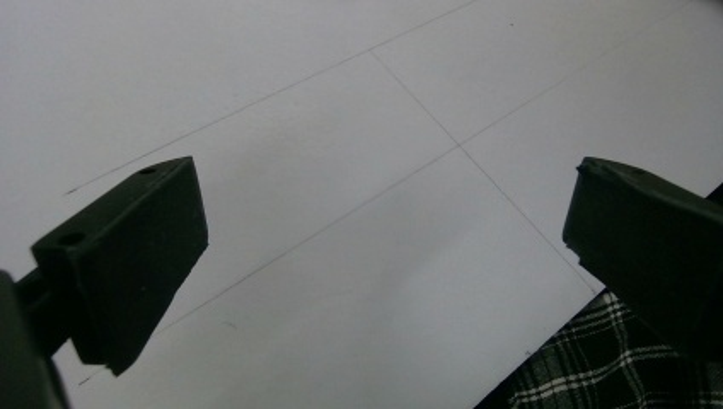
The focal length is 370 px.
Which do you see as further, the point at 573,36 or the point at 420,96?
the point at 573,36

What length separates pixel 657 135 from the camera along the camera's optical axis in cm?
23.5

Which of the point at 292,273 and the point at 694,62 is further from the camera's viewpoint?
the point at 694,62

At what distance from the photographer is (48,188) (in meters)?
0.194

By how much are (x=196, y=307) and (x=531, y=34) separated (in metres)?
0.280

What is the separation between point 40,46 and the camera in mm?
234

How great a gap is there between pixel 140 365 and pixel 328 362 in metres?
0.083

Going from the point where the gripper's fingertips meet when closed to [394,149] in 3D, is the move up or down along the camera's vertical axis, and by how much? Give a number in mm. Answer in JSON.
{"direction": "up", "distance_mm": 28}

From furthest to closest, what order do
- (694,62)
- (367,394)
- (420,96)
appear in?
(694,62), (420,96), (367,394)

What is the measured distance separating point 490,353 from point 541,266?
0.178 feet

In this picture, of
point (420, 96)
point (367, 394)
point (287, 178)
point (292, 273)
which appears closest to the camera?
point (367, 394)

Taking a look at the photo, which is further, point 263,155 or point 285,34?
point 285,34

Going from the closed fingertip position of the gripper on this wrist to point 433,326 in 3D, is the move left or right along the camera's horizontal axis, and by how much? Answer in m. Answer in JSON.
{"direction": "right", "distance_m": 0.030}

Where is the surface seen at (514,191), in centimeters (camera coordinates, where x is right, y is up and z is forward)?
(8.7, 0.8, 21.1)

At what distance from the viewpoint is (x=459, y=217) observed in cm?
20.2

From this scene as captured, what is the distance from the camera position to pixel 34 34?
0.238 metres

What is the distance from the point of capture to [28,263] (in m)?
0.177

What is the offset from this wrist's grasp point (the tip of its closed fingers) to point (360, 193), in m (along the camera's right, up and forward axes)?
(-0.005, 0.002, 0.097)

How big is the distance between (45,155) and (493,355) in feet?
0.845

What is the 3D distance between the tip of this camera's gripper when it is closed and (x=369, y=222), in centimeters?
9.1

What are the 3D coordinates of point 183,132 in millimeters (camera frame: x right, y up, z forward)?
(-104, 42, 215)

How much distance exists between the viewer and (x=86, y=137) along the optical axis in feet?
0.685

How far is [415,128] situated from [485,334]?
122 mm

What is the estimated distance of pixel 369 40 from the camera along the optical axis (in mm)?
255

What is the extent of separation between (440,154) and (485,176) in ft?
0.094

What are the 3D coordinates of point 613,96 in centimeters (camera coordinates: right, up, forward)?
(16.8, 7.3, 24.6)

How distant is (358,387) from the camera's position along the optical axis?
164mm
